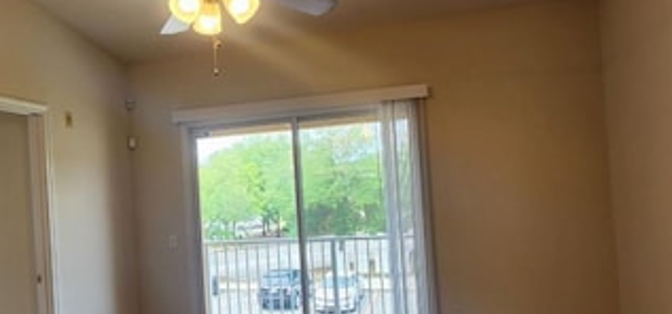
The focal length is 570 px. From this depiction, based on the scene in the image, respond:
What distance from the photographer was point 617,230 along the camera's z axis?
387 centimetres

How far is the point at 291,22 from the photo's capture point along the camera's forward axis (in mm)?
4084

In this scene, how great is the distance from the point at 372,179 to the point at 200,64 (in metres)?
1.62

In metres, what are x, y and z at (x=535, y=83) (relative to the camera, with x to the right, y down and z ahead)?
(1.27, -0.47, 4.07)

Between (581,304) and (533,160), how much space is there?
3.23 ft

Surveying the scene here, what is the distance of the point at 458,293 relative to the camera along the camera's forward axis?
4.08m

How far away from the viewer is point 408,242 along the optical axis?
13.4 ft

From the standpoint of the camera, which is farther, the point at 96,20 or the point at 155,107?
the point at 155,107

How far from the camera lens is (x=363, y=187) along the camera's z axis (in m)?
4.30

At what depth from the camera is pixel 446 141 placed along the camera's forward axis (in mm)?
4143

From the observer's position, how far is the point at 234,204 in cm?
452

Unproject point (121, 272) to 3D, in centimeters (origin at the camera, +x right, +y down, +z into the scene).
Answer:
(-170, 92, 425)

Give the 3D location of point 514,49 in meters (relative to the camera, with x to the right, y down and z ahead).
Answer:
(1.14, -0.70, 4.10)

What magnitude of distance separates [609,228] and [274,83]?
2.45 m

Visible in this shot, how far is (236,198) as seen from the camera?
452 cm

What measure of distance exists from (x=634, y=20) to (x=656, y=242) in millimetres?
1158

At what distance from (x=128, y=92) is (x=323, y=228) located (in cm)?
196

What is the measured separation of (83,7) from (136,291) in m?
2.26

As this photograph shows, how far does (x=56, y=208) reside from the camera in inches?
139
